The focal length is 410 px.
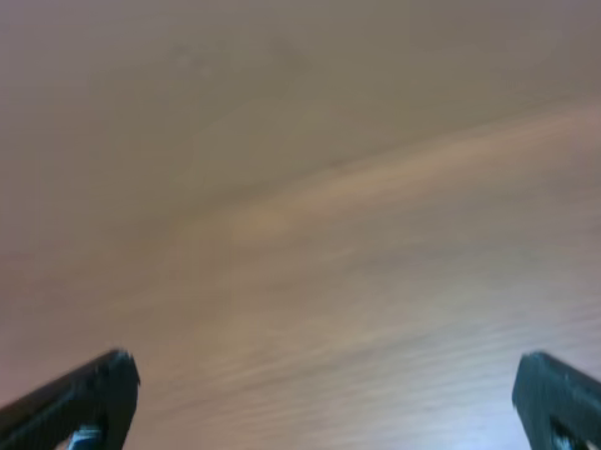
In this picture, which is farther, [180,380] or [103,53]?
[180,380]

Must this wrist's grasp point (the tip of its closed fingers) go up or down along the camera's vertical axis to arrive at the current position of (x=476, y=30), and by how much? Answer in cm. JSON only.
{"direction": "up", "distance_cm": 23.7}

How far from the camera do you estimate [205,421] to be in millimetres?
435

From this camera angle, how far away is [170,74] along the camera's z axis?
1.528ft

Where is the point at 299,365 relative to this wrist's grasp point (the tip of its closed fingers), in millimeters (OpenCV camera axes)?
(-6, 112, 330)

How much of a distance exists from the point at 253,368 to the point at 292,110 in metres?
0.304

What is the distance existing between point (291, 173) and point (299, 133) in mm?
74

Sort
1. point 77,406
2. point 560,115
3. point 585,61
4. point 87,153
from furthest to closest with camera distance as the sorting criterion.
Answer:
point 87,153
point 560,115
point 585,61
point 77,406

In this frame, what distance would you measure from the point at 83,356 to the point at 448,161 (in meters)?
0.562

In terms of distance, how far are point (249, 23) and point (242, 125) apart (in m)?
0.132

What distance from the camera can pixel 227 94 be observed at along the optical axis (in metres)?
0.483

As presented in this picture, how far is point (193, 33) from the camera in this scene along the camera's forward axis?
428 mm

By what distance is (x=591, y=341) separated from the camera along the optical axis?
0.317 m

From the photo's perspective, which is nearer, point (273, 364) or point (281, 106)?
point (273, 364)

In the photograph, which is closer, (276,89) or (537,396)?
(537,396)

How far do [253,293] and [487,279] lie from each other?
275 mm

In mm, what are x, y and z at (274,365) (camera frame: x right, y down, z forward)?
(-27, 151, 438)

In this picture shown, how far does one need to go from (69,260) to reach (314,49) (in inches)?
23.44

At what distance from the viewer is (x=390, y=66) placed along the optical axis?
0.445 metres

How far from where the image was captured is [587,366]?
12.14 inches

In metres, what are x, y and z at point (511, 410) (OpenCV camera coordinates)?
(0.170, 0.150, 0.315)

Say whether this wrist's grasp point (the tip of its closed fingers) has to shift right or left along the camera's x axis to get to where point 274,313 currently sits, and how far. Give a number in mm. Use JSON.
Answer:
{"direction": "left", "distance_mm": 35}

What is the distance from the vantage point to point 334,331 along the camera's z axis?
430 mm

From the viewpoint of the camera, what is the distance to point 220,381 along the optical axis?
45.7 cm

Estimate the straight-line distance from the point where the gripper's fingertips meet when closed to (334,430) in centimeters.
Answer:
31.6

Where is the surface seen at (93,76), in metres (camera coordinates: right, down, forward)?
(-0.235, -0.169, 0.473)

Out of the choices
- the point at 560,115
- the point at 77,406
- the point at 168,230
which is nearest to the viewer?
the point at 77,406
